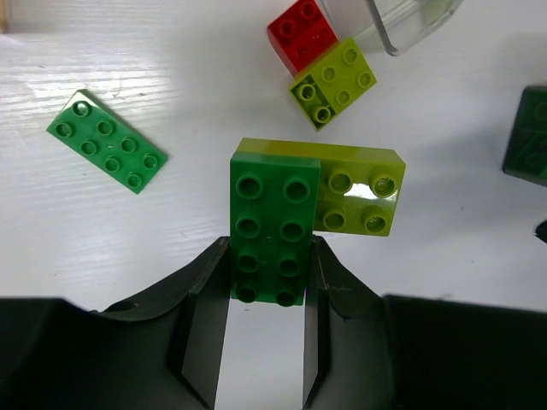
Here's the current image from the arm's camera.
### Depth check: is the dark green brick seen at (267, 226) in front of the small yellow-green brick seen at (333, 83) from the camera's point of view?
Yes

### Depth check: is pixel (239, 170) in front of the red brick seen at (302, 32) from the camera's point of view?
Yes

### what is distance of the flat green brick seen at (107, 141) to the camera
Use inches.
8.0

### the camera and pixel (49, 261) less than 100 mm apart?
No

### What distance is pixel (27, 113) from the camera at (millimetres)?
197

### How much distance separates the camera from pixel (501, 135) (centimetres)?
28.1

